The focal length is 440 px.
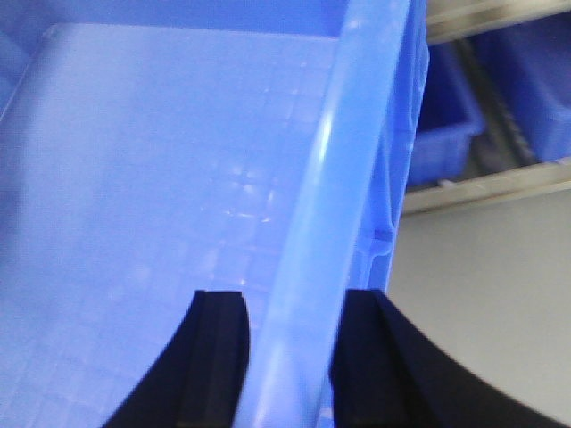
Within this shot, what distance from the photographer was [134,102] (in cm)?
32.4

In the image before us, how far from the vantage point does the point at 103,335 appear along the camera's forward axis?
0.270 m

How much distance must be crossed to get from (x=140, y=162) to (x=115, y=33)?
0.120 meters

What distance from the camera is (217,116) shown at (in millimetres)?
304

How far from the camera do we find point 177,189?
0.963 ft

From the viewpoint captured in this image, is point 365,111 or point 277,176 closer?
point 365,111

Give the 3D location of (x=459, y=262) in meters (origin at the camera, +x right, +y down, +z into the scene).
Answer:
(0.402, 0.146, 1.019)

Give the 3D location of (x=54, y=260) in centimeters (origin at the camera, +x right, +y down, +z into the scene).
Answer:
(-15.4, 4.1, 29.7)

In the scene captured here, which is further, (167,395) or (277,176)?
(277,176)

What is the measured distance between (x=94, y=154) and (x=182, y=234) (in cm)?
9.8

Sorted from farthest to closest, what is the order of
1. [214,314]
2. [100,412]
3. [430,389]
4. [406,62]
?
[100,412]
[406,62]
[214,314]
[430,389]

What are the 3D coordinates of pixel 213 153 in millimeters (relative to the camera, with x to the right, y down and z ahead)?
(-48, -31, 297)

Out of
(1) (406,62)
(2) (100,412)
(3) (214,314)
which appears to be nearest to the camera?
(3) (214,314)

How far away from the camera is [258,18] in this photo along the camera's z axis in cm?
32.6

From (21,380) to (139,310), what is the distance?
0.085 m

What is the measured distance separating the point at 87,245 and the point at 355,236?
24.0 centimetres

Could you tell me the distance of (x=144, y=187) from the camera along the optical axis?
0.982ft

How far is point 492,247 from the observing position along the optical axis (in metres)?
1.007

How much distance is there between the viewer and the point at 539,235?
0.994 metres

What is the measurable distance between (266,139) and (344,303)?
19.6cm

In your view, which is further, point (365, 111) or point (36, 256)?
point (36, 256)

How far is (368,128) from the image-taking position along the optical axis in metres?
0.118

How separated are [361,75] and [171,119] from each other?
211 mm
